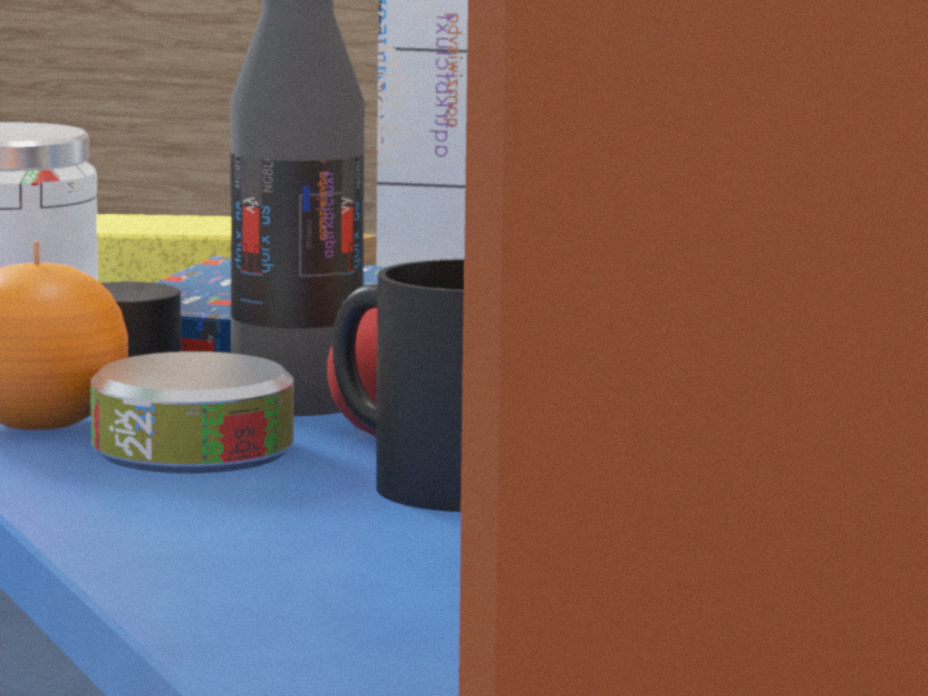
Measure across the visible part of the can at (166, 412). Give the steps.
True span ~ 8.4 cm
Edge pixels: (91, 412), (293, 412)
Apparent span = 293 - 91 = 202 px
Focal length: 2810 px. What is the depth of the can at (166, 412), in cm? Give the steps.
Distance from the camera = focal length * true span / apparent span = 2810 * 8.4 / 202 = 116.9 cm
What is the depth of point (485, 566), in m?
0.63
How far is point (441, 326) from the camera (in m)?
1.08
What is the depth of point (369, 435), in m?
1.22
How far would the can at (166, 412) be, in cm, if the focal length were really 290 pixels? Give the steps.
Distance from the camera = focal length * true span / apparent span = 290 * 8.4 / 202 = 12.1 cm
